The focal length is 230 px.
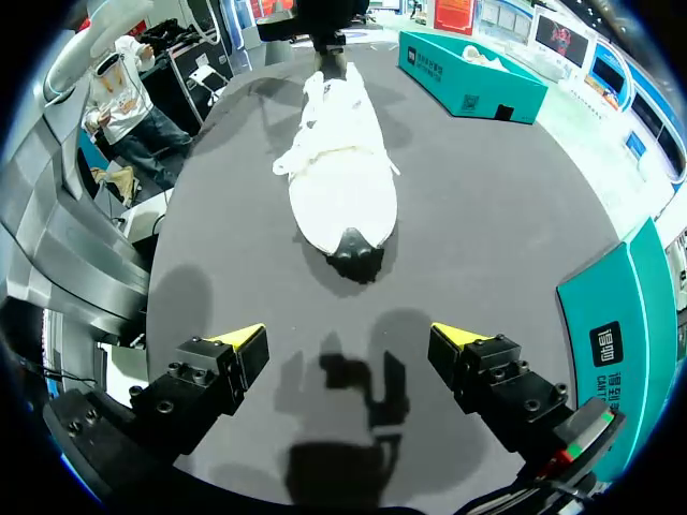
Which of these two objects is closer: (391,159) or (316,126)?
(316,126)

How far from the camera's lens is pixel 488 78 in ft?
1.007

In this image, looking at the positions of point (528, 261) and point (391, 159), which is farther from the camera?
point (391, 159)

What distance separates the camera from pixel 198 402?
0.144 feet

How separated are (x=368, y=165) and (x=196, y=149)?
1.555 feet

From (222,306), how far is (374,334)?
18.7 centimetres

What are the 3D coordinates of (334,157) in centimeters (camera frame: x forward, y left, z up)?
(18.3, 1.2, 7.6)

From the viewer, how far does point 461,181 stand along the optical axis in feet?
1.030

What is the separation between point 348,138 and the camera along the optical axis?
0.602 ft

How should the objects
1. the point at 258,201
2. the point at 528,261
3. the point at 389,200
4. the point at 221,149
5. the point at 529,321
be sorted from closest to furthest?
the point at 389,200 → the point at 529,321 → the point at 528,261 → the point at 258,201 → the point at 221,149

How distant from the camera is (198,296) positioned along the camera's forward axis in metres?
0.254

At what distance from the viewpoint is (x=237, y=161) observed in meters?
0.372

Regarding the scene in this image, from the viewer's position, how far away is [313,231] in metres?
0.179

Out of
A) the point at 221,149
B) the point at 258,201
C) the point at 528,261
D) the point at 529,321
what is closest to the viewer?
the point at 529,321

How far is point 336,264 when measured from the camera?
264mm

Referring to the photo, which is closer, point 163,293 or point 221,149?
point 163,293

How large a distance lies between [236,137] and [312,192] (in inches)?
14.62

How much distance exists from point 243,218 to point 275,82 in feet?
1.815

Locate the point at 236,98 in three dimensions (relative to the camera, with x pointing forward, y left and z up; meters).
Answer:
(0.538, 0.348, 0.465)

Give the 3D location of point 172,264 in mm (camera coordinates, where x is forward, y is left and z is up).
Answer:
(280, 277, -28)

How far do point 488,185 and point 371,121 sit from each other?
234mm

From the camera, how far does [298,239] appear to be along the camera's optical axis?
284 millimetres

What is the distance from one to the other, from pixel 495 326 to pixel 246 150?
49.7 cm
